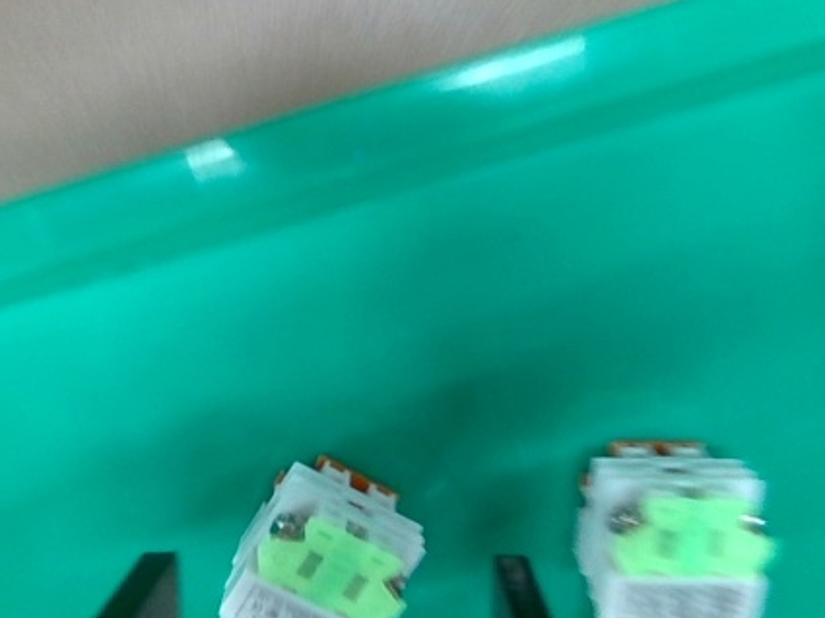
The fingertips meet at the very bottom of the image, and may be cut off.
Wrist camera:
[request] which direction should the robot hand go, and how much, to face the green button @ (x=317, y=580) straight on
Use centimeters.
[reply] 0.4 cm to the left, 0.3 cm up
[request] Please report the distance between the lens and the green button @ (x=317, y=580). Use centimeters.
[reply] 16.2 cm
